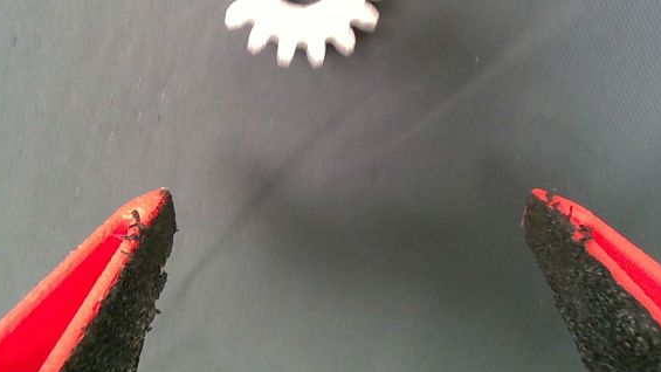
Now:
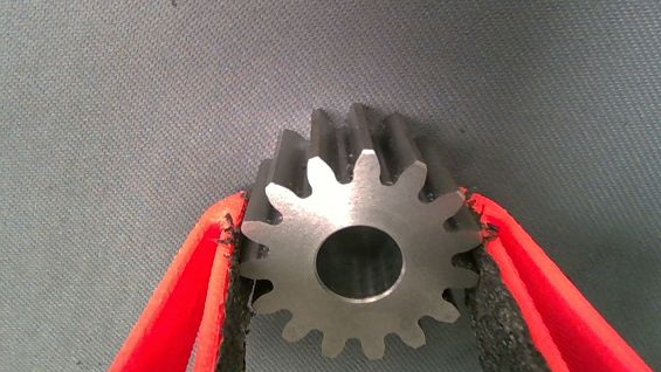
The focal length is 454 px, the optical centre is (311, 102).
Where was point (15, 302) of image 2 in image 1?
[53, 69]
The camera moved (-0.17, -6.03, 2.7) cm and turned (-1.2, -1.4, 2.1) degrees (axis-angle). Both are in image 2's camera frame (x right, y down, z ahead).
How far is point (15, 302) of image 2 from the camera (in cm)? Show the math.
In image 1: (53, 69)
Lens distortion: small
Corrected for the turn = (53, 69) rotated by (1.2, 1.4, -2.1) degrees = (66, 69)
Disparity in y = 69 - 302 = -233 px
Pixels from centre = 69 - 102 = -33 px
Depth = (focal length * move down - pixels from centre * move ahead) / disparity = (454 * (-6.03) - (-33) * 2.7) / (-233) = (-2737.62 - (-89.1)) / (-233) = -2648.52 / (-233) = 11.4 cm
